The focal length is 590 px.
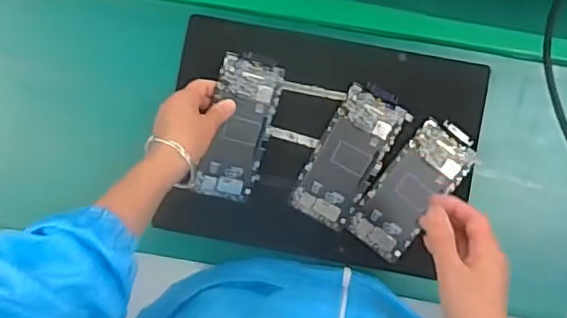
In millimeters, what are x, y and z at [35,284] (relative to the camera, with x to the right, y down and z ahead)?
(-175, 88, 413)

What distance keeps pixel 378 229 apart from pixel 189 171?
0.229 m

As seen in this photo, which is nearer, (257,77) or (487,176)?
(257,77)

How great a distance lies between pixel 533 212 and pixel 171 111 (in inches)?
16.88

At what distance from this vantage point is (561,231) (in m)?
0.667

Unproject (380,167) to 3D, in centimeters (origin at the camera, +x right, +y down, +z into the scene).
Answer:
(10.9, 0.9, 66.4)

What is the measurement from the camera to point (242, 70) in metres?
0.637

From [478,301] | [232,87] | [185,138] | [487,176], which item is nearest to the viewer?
[478,301]

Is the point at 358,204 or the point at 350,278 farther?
the point at 358,204

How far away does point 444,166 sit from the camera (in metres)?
0.660

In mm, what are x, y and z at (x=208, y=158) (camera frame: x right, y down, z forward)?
(-82, -1, 646)

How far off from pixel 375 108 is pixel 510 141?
0.561ft

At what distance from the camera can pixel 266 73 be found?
648 millimetres

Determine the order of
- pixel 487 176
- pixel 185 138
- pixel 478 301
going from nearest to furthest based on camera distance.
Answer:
pixel 478 301 → pixel 185 138 → pixel 487 176

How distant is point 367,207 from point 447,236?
7.24 inches

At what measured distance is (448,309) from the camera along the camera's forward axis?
0.464m

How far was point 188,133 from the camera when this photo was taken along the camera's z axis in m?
0.566

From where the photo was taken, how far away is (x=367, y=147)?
0.663m

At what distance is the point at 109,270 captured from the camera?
44.7 centimetres

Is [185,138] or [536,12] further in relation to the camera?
[536,12]

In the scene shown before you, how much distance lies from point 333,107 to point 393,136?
0.075m

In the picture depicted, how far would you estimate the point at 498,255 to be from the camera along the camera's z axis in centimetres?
48.2

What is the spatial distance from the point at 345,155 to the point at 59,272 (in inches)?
13.52
